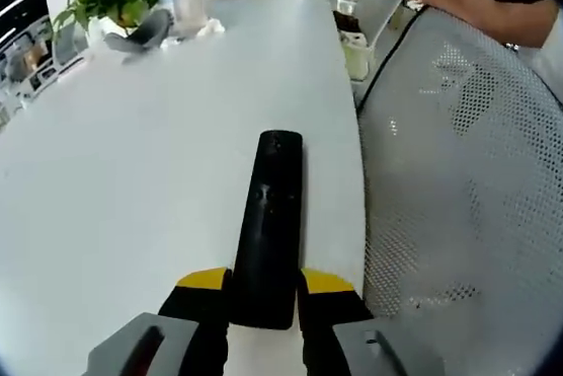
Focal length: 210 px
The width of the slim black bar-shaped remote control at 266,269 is 3 cm.
